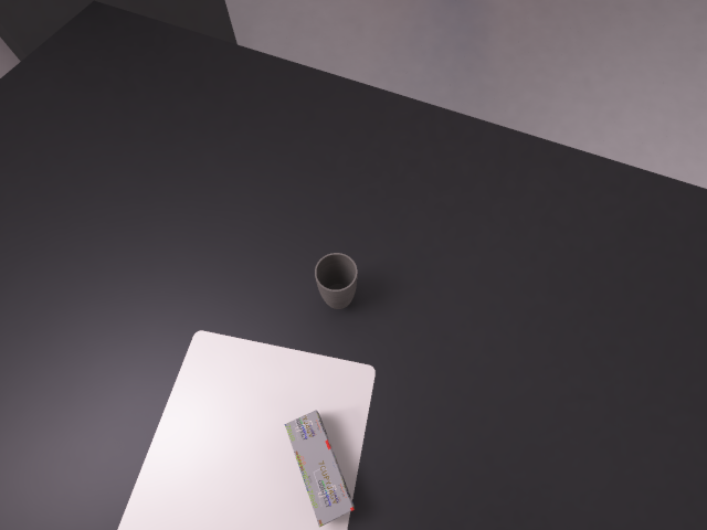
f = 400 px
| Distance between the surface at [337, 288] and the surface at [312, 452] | 189 millimetres |
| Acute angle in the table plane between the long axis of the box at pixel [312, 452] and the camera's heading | 23 degrees |
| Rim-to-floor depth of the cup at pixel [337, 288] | 68 millimetres |
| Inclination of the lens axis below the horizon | 64 degrees |
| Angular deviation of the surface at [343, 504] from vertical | 90 degrees |
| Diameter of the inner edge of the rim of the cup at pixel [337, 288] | 43 millimetres |
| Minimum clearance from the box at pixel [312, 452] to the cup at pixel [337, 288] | 116 millimetres |
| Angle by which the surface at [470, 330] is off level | 0 degrees |
